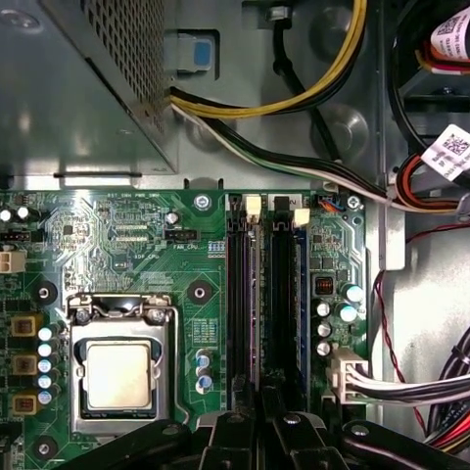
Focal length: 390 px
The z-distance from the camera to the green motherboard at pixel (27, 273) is 18.7 cm.
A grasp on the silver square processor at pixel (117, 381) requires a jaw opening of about 3.0 cm.
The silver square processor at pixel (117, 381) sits 18.1 cm from the camera.
